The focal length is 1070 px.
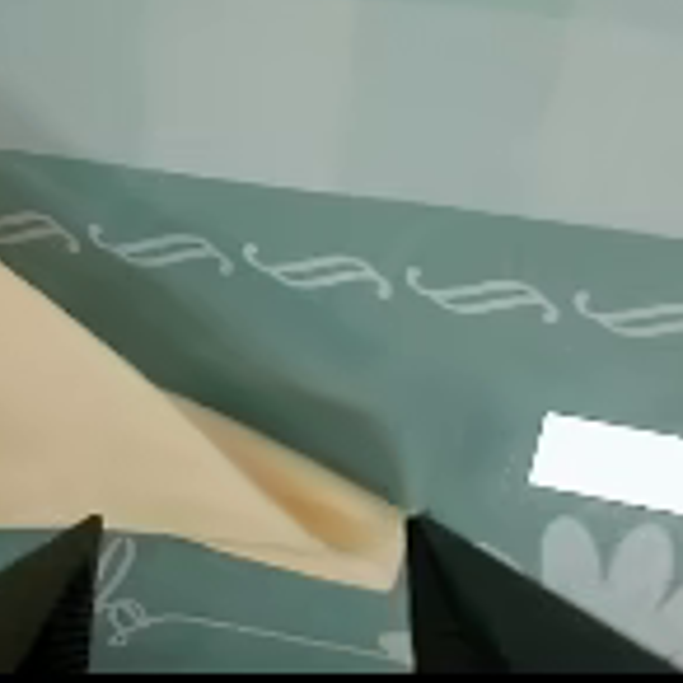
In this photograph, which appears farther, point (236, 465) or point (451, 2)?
point (236, 465)

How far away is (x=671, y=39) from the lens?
0.20m

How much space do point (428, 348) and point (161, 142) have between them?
0.244ft

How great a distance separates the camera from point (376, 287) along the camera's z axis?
0.24 m

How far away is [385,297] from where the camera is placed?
0.24 meters

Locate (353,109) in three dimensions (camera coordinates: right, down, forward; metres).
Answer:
(0.002, -0.047, 0.217)

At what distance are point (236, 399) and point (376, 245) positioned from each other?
0.180 feet

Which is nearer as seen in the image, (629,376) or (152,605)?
(629,376)

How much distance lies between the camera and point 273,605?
29.4 centimetres

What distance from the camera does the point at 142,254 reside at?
242mm

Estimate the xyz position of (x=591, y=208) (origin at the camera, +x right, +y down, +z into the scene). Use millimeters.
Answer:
(50, -27, 221)

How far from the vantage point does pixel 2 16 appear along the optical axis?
0.713 ft

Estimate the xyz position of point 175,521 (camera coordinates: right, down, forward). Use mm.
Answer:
(-42, 46, 269)

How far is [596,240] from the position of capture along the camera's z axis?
0.22 m

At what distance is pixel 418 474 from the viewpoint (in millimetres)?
262

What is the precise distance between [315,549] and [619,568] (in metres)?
0.07

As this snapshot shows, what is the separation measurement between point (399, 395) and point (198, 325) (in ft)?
0.16

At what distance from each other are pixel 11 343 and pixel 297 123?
0.09 meters

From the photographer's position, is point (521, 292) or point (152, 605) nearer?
point (521, 292)

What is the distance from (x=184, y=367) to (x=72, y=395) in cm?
2.8

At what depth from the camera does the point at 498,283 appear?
0.23 m
